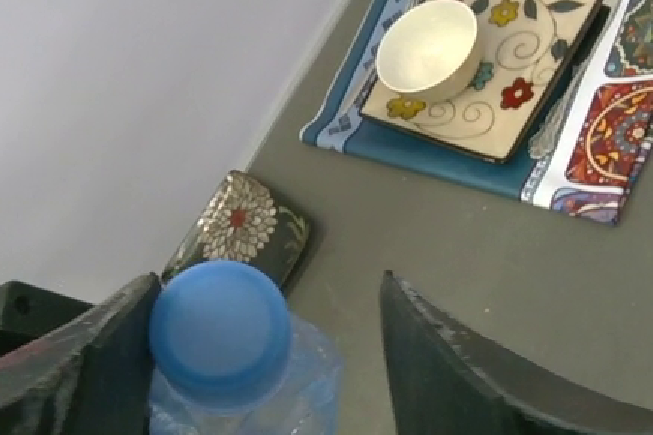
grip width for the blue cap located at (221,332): 3.1 cm
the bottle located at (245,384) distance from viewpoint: 12.4 cm
